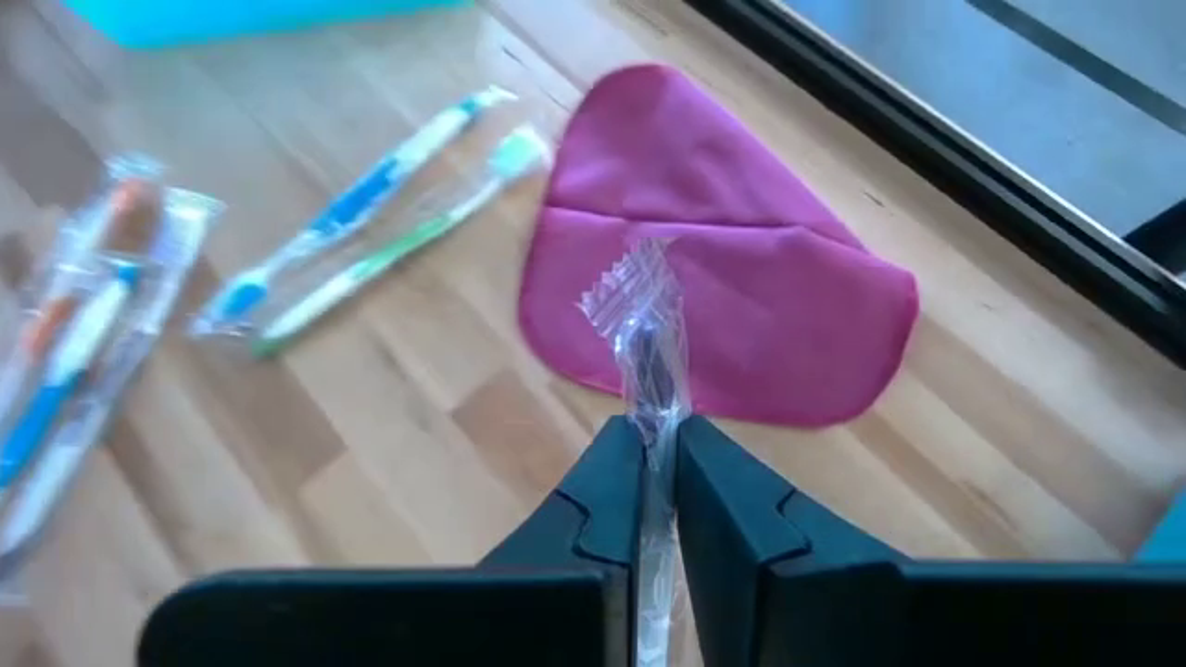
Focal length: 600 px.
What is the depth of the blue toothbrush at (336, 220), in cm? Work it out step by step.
Actual size ≈ 21.7 cm
Opposite edges: (195, 335), (501, 89)
Size in pixels = √((501 − 195)² + (335 − 89)²) = 393 px
Depth = focal length × actual size ÷ size in pixels = 600 × 21.7 ÷ 393 = 33.1 cm
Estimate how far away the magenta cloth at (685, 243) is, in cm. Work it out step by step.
Actual size ≈ 19.6 cm
Opposite edges: (543, 202), (917, 311)
Size in pixels = √((917 − 543)² + (311 − 202)²) = 390 px
Depth = focal length × actual size ÷ size in pixels = 600 × 19.6 ÷ 390 = 30.2 cm
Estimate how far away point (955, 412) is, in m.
0.286
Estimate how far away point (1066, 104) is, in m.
1.479
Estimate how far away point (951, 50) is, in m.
1.546
